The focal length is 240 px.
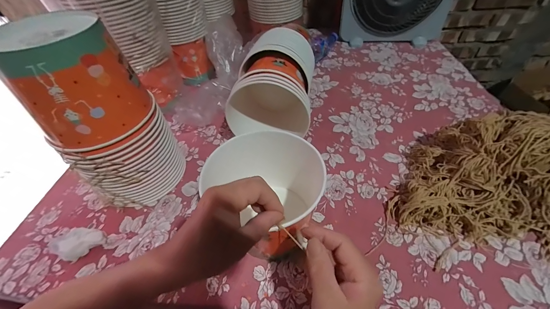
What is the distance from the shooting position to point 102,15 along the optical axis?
443mm

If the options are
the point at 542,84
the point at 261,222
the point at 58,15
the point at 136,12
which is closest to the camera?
the point at 261,222

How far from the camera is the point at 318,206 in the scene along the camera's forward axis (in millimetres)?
426

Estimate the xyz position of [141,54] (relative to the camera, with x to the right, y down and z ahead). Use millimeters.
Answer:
(-293, -219, 523)

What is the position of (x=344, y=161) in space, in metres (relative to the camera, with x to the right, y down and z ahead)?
(0.143, 0.015, 0.491)

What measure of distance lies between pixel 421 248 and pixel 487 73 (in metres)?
1.26

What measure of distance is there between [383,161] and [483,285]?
0.24 metres

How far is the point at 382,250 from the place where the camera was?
365 millimetres

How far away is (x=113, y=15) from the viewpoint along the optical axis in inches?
18.06

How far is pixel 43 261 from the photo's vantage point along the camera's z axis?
39.3 centimetres

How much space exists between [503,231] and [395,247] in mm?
164

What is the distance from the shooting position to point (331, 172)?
47.6 centimetres

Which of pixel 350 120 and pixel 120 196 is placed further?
pixel 350 120

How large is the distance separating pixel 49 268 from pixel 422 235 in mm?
601

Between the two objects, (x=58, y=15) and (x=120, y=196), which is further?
(x=120, y=196)

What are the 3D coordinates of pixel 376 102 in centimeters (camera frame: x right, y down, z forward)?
(26.0, -13.4, 61.5)

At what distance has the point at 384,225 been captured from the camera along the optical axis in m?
0.39

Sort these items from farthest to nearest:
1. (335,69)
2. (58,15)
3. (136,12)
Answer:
(335,69) → (136,12) → (58,15)

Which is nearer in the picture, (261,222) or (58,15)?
(261,222)

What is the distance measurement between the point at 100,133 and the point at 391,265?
17.97 inches

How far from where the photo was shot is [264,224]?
0.23m

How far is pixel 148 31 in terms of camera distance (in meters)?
0.52

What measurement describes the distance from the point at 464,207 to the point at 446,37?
1.03m
